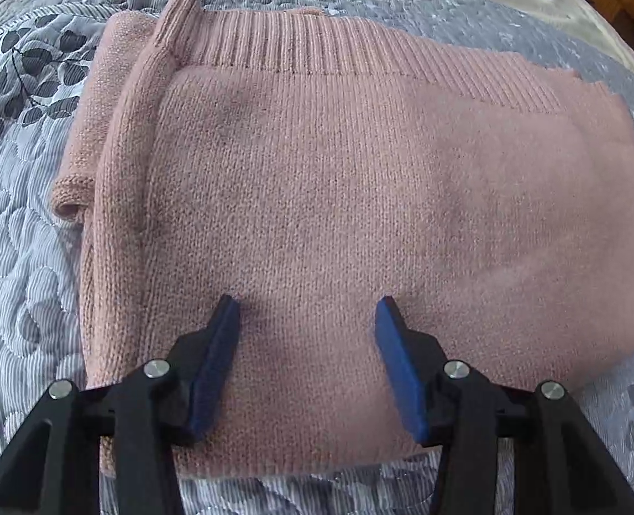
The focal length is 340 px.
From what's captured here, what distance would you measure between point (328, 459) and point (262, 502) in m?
0.031

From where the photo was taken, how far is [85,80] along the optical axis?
13.5 cm

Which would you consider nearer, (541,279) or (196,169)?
(196,169)

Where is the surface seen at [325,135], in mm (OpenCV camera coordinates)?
(4, -55, 148)

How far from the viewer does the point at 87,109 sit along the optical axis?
0.406 feet

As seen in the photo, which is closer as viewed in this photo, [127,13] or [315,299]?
[315,299]

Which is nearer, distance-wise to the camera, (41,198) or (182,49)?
(41,198)

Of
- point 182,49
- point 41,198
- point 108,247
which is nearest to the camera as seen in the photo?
point 108,247

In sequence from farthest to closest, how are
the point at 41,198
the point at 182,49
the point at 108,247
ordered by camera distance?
the point at 182,49 → the point at 41,198 → the point at 108,247

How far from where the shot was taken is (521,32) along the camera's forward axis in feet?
0.967

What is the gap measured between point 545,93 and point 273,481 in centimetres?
30.4

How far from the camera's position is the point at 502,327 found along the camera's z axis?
0.133 meters

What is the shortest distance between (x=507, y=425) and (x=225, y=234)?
0.112 metres

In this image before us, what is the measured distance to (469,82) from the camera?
0.613 ft

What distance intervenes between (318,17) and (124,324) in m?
0.215

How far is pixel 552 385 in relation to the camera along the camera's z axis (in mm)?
70

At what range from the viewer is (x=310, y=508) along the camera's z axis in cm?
9.9

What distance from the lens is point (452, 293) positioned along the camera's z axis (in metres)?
0.136

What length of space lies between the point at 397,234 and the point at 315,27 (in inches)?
5.64

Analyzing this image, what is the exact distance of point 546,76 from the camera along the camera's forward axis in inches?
8.74

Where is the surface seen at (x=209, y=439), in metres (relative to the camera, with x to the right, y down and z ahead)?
(-0.033, 0.059, 0.093)

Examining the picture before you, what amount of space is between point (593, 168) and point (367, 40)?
0.189m

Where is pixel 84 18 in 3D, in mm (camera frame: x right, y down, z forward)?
(-172, -171, 158)
